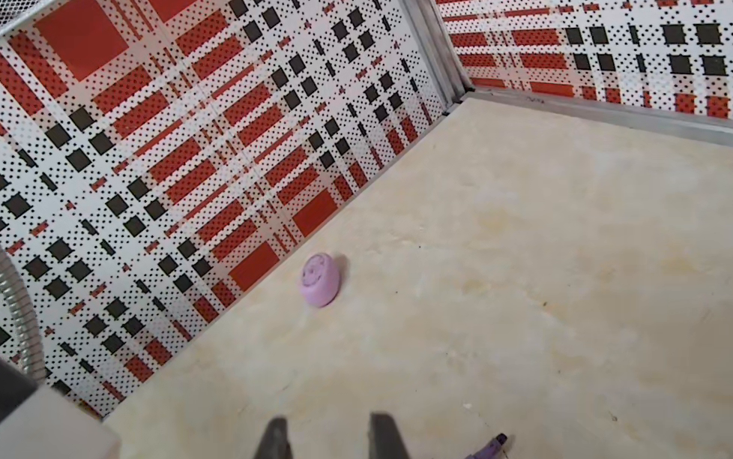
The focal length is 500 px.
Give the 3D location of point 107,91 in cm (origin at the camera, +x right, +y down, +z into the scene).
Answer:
(-29.9, -15.0, 54.8)

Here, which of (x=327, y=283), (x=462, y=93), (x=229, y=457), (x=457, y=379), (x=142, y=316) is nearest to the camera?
(x=457, y=379)

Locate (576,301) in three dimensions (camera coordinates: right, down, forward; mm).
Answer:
(168, 51, 427)

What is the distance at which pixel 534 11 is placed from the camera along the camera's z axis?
0.596 m

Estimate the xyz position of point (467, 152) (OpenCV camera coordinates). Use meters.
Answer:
(0.125, -0.093, 0.636)

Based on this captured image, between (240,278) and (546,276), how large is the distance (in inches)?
16.56

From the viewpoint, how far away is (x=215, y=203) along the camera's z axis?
2.161 ft

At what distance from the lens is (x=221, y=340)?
23.64 inches

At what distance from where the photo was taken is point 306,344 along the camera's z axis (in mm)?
532

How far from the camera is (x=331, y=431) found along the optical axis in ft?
1.464

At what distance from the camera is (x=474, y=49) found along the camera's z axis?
72.3 centimetres

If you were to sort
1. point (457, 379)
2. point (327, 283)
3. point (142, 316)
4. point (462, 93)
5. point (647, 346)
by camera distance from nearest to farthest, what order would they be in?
point (647, 346), point (457, 379), point (327, 283), point (142, 316), point (462, 93)

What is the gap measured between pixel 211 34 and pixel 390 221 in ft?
1.009

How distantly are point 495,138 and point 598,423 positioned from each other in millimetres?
350

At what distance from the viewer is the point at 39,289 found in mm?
577

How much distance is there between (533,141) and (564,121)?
0.041 meters

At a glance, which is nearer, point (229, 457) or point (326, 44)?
point (229, 457)

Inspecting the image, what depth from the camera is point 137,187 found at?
60.0 cm

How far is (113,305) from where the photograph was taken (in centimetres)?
63.0

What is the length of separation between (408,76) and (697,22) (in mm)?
377

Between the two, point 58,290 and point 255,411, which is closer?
point 255,411

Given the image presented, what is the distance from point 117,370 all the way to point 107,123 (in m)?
0.303

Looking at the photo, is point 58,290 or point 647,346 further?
point 58,290
